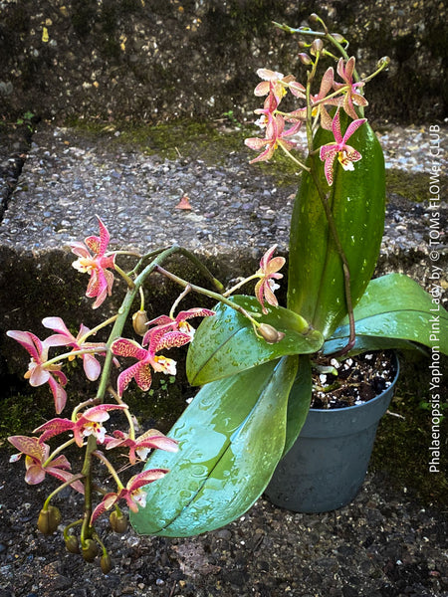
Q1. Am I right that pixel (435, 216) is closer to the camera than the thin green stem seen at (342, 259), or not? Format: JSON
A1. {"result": false}

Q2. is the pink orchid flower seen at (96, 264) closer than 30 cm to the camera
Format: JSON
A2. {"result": false}

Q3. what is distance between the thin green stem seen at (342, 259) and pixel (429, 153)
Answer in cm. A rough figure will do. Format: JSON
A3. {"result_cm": 33}

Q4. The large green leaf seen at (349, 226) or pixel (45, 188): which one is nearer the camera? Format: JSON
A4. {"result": "large green leaf seen at (349, 226)"}

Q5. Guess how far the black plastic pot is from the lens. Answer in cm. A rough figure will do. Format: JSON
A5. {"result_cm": 81}

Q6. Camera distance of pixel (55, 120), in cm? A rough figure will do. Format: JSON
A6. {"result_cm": 104}

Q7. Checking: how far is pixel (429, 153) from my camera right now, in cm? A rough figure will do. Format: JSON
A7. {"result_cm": 100}

